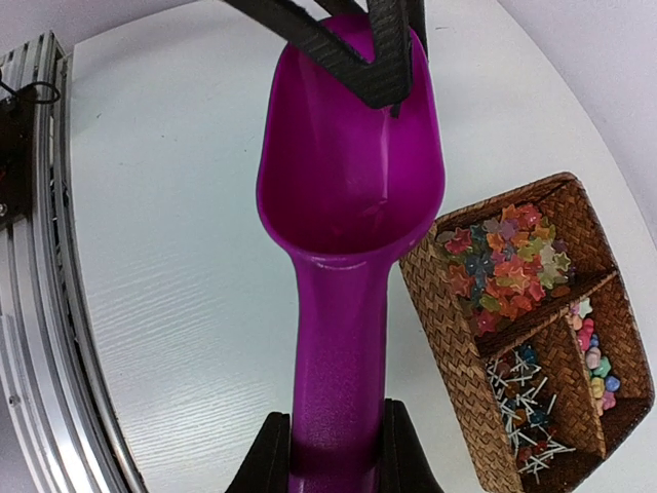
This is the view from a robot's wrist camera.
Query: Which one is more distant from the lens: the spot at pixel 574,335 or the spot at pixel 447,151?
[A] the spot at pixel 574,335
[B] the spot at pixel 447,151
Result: [B]
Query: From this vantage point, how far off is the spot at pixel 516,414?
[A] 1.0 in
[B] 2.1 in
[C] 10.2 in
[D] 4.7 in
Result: [C]
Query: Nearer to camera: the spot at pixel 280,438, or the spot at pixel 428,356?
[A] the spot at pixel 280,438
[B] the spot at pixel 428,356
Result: [A]
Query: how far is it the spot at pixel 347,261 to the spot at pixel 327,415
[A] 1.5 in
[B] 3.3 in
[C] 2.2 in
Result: [A]
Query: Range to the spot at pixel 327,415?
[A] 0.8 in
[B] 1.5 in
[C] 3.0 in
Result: [C]
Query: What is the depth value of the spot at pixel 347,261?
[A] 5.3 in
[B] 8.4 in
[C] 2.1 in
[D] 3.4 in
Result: [D]
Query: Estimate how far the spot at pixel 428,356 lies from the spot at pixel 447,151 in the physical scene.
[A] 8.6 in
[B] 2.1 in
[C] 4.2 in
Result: [A]
